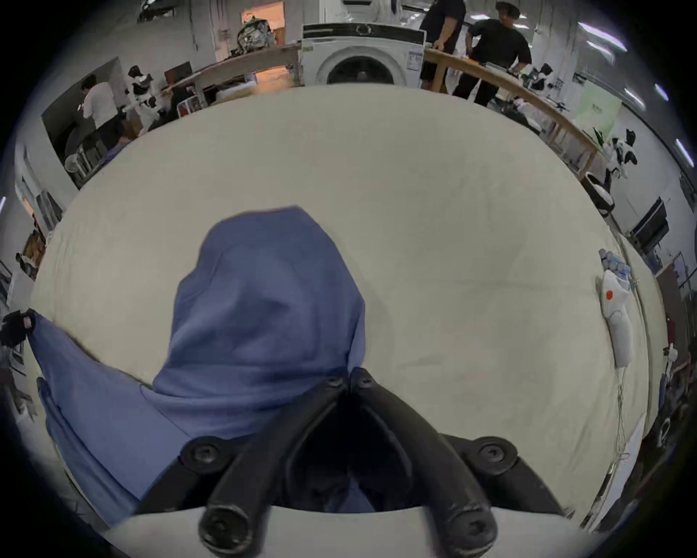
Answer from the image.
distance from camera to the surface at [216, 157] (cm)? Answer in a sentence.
The camera sees the surface at [216, 157] at a depth of 23.6 centimeters.

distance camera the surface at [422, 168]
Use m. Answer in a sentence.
From the lens, the surface at [422, 168] is about 0.212 meters away.

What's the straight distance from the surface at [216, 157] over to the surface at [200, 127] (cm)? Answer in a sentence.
The surface at [200, 127] lies at a distance from the surface at [216, 157] of about 26.9 centimeters.

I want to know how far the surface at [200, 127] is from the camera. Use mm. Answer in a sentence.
The camera is separated from the surface at [200, 127] by 329 millimeters.

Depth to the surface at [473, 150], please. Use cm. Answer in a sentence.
The surface at [473, 150] is at a depth of 25.0 centimeters.

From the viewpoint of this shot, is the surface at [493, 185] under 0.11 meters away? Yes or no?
No

